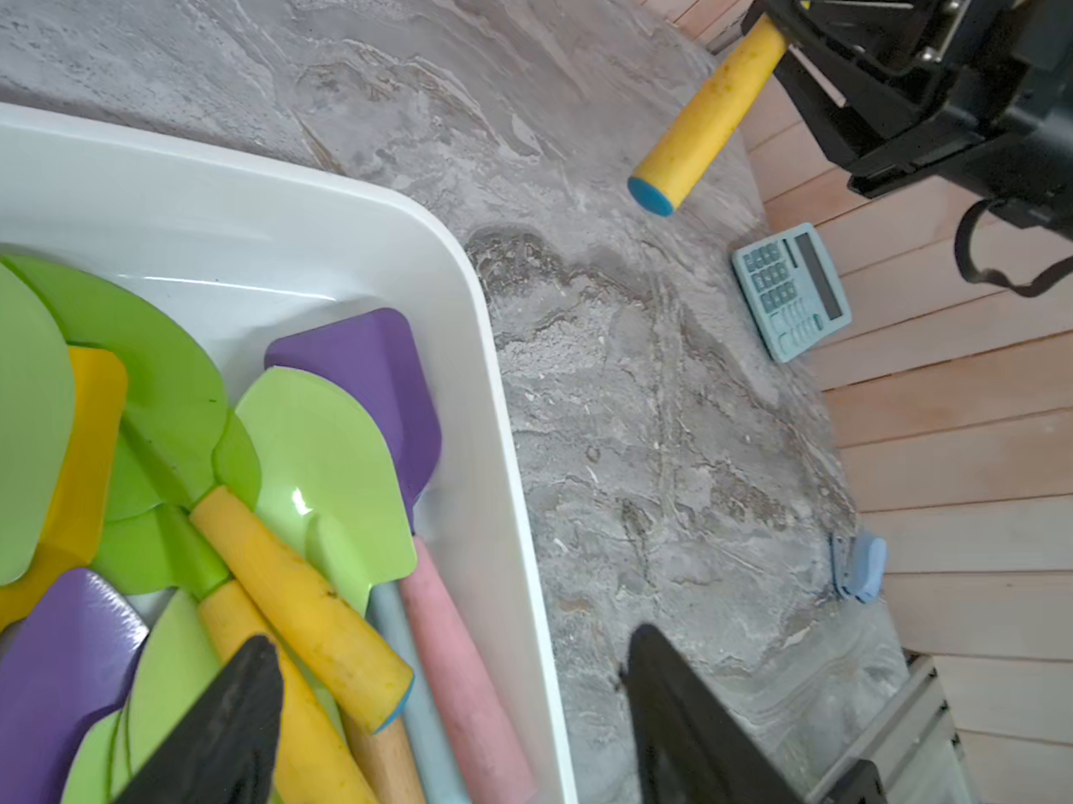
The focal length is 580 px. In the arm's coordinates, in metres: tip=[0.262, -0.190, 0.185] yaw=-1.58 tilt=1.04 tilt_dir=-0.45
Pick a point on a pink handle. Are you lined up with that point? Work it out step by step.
Pink handle: pixel (482, 736)
Going straight down, the gripper lands at: (211, 632)
Gap right in the picture: about 0.094 m
Gap up in the picture: about -0.034 m
Picture right, in the arm's axes = (cos(yaw), sin(yaw)) = (cos(-1.58), sin(-1.58)) = (-0.009, -1.000)
Picture up, in the arm's axes = (-sin(yaw), cos(yaw)) = (1.000, -0.009)
Move = gap right * picture right + gap up * picture up = 0.094 * (-0.009, -1.000) + (-0.034) * (1.000, -0.009) = (-0.035, -0.094) m
New position = tip + move = (0.262, -0.190) + (-0.035, -0.094) = (0.227, -0.284) m
Length of the move = sqrt((-0.035)^2 + (-0.094)^2) = 0.100 m
Lined up (within 0.02 m)? 0.100 >= 0.02, so no
